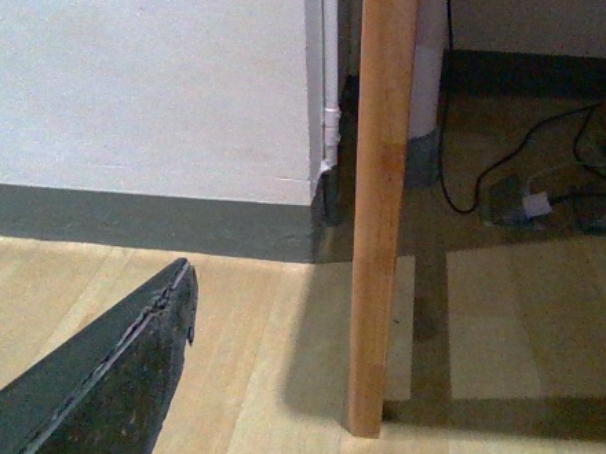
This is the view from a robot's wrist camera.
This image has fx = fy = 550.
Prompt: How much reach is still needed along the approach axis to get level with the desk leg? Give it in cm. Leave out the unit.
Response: 27.4

